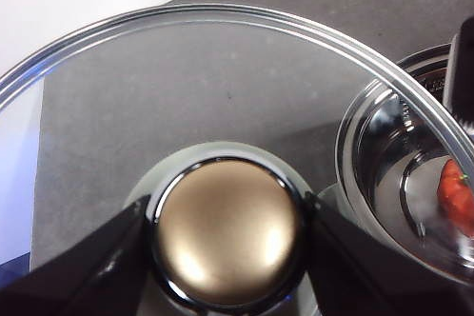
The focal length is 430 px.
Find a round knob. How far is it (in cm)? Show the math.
Location: (229, 220)
Edges: (212, 306), (240, 160)
Size in the image = √((240 − 212)² + (306 − 160)²) = 149 px
Actual size ≈ 3.6 cm
Depth = focal length × actual size / size in the image = 430 × 3.6 / 149 = 10.4 cm
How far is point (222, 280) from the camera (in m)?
0.10
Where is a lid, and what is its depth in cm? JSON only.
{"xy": [145, 95], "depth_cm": 73.6}
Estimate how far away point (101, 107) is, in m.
0.76
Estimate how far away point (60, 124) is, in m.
0.77
